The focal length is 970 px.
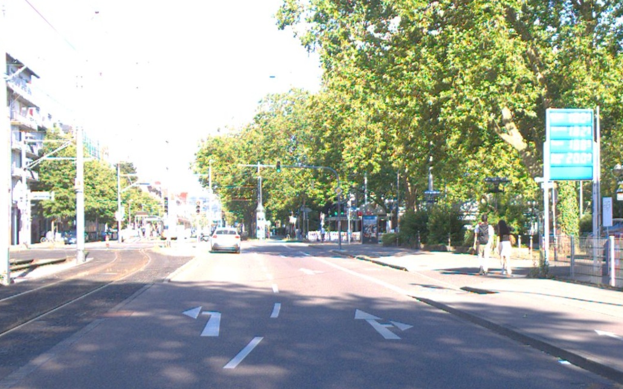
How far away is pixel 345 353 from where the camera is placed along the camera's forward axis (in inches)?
442

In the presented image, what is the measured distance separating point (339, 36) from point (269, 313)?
1054 inches

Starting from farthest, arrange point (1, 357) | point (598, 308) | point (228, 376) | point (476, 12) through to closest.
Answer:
point (476, 12), point (598, 308), point (1, 357), point (228, 376)

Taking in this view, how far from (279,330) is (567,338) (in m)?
3.91

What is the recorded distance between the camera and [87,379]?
9216 mm

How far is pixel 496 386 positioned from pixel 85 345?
508cm

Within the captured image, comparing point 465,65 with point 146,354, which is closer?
point 146,354

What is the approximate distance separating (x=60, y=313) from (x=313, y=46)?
2749 cm

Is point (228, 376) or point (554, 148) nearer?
point (228, 376)

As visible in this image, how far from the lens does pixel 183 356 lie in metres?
10.8

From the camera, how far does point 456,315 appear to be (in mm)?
16208

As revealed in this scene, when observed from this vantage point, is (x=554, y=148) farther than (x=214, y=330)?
Yes

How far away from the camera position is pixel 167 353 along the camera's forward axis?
11.0m

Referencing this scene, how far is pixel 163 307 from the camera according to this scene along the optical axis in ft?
55.7

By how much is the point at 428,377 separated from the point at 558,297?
8.69 meters

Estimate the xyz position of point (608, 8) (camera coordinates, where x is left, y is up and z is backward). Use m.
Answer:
(-13.06, 7.83, -42.40)

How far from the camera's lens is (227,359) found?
35.0 ft

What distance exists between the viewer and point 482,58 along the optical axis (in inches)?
1462

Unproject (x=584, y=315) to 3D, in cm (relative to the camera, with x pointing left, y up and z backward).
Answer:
(-418, -176, -1465)

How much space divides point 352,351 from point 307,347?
573mm

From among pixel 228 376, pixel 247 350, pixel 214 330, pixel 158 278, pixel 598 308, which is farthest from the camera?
pixel 158 278

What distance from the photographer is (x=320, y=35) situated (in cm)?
4152

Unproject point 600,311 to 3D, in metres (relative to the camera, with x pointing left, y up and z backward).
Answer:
(-4.55, -1.75, -15.02)
